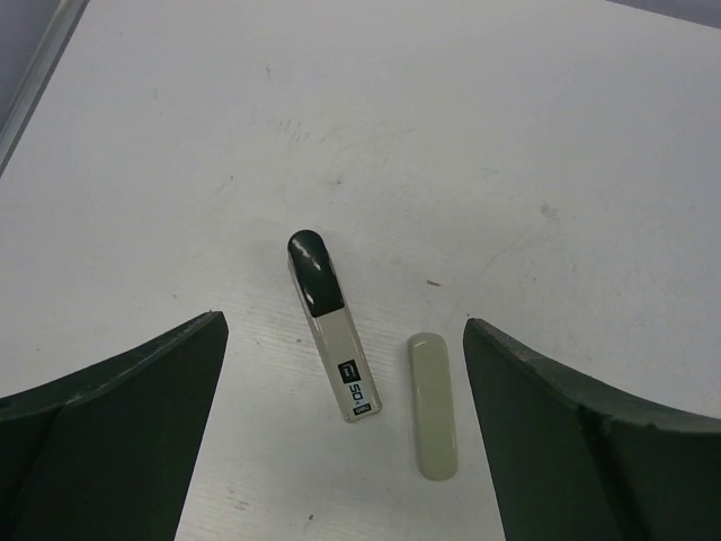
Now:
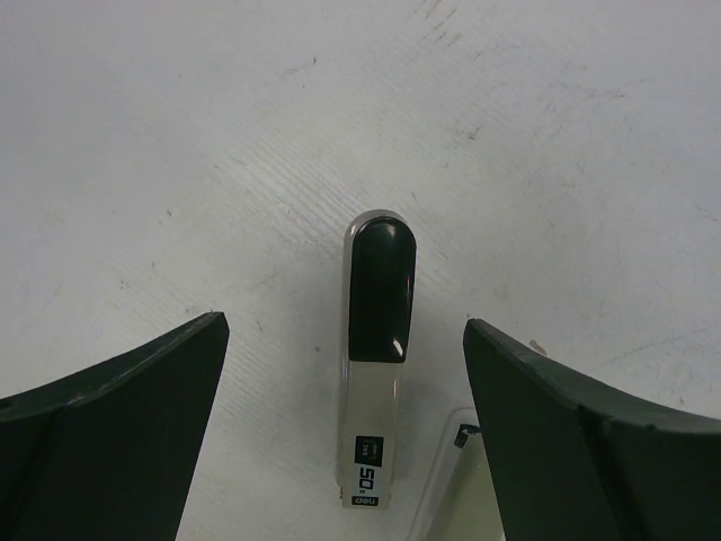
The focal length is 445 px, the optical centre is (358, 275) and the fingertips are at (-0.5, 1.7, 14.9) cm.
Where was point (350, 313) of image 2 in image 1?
[303, 290]
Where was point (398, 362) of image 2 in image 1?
[342, 307]
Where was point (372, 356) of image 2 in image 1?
[326, 310]
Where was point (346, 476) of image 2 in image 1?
[343, 396]
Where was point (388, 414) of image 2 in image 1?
[350, 342]
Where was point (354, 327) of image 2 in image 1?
[309, 298]
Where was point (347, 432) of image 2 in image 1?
[331, 365]
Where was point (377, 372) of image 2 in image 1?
[333, 318]
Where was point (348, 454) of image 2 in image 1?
[337, 380]
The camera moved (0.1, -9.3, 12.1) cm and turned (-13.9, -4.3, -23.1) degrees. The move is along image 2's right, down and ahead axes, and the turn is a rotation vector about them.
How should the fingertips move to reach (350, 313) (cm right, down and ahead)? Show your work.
Same point in image 1: (303, 290)
Lens distortion: small
With the camera's turn undone = (303, 290) rotated by (13.9, 4.3, 23.1) degrees = (355, 167)
Parallax in y = 167 - 313 = -146 px
Pixels from centre = 167 - 275 = -108 px
Depth = (focal length · move down - pixels from centre · move ahead) / parallax = (445 · (-9.3) - (-108) · 12.1) / (-146) = (-4138.5 - (-1306.8)) / (-146) = -2831.7 / (-146) = 19.4 cm
Right of the camera = (x - centre x) · depth / focal length = (350 - 358) · 19.4 / 445 = -0.3 cm
Down from the camera = (y - centre y) · depth / focal length = (313 - 275) · 19.4 / 445 = 1.7 cm
From the fingertips = (right, down, depth) - fingertips = (-0.3, 1.7, 19.4) - (-0.5, 1.7, 14.9) = (0.2, 0.0, 4.5) cm
Between the fingers? no
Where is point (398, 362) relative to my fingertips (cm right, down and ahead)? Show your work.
Same point in image 1: (342, 307)
Lens distortion: small
With the camera's turn undone = (342, 307) rotated by (13.9, 4.3, 23.1) degrees = (385, 199)
Parallax in y = 199 - 362 = -163 px
Pixels from centre = 199 - 275 = -76 px
Depth = (focal length · move down - pixels from centre · move ahead) / parallax = (445 · (-9.3) - (-76) · 12.1) / (-163) = (-4138.5 - (-919.6)) / (-163) = -3218.9 / (-163) = 19.7 cm
Right of the camera = (x - centre x) · depth / focal length = (398 - 358) · 19.7 / 445 = 1.8 cm
Down from the camera = (y - centre y) · depth / focal length = (362 - 275) · 19.7 / 445 = 3.9 cm
From the fingertips = (right, down, depth) - fingertips = (1.8, 3.9, 19.7) - (-0.5, 1.7, 14.9) = (2.3, 2.2, 4.8) cm
Between the fingers? no
